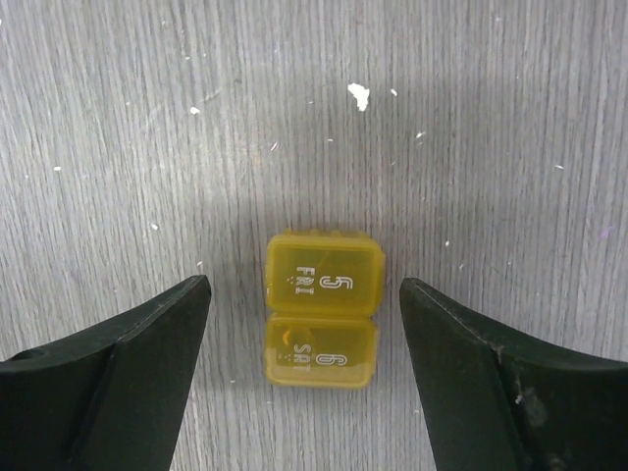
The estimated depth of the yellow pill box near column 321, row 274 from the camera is 5.3 in.
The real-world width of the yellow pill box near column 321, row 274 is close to 1.6 in.
